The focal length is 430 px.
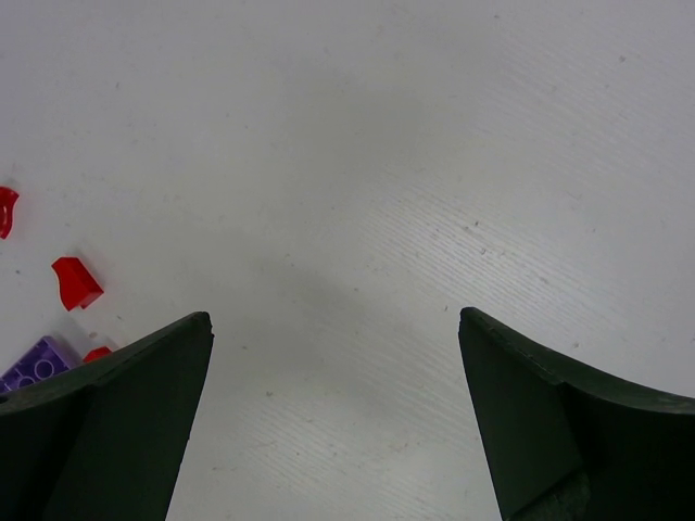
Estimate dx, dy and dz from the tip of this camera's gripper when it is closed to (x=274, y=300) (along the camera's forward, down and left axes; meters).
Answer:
(0.138, 0.005, 0.045)

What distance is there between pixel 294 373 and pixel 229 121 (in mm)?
176

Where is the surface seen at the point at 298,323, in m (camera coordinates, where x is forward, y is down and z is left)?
(0.286, 0.040, 0.034)

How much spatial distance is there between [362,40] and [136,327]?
0.811 feet

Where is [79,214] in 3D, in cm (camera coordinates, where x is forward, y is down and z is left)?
(29.5, -3.4, 18.7)

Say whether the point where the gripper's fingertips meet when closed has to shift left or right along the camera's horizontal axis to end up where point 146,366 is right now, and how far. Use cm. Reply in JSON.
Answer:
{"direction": "left", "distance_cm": 4.3}

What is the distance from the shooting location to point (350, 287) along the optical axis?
0.284 metres

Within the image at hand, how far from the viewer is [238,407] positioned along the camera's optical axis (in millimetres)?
287

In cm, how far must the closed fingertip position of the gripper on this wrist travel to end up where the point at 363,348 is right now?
14.0

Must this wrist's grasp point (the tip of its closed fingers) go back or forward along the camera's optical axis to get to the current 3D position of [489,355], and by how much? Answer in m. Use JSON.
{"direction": "back", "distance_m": 0.032}

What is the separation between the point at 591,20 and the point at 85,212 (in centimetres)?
36.4

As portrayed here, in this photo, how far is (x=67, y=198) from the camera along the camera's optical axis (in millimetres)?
296

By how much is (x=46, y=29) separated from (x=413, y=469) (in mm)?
394

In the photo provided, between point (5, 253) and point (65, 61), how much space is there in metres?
0.141

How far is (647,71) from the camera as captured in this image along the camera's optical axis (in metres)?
0.276

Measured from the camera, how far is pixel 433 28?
0.931 ft

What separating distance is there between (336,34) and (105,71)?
0.532ft

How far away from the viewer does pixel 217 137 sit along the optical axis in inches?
11.44

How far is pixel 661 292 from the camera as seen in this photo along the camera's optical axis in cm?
27.3

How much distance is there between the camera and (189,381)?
127 millimetres

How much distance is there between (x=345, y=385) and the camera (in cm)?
28.4

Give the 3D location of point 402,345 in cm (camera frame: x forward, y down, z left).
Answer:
(28.2, 5.4, -3.4)
